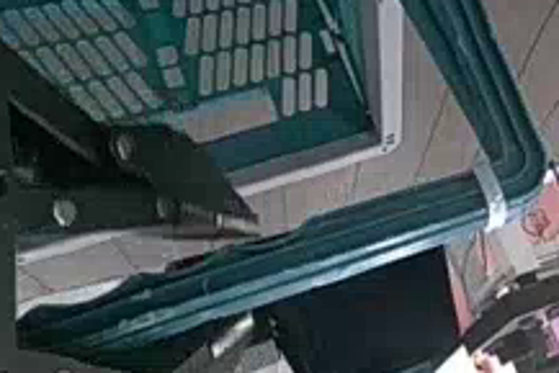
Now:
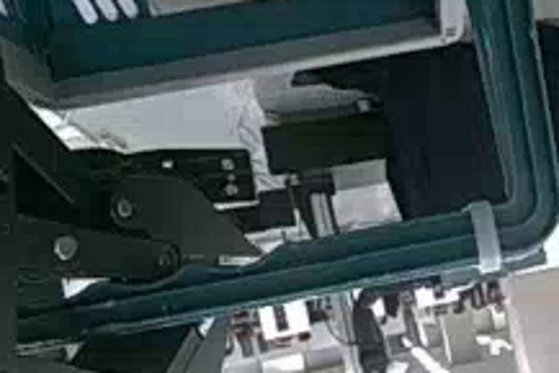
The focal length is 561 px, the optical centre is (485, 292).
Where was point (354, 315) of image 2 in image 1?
out of view
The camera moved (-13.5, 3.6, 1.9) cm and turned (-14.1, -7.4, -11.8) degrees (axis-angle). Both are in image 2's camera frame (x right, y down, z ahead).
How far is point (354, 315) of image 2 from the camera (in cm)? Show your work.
In image 1: out of view, so can't triangulate
Estimated depth ≈ 273.1 cm
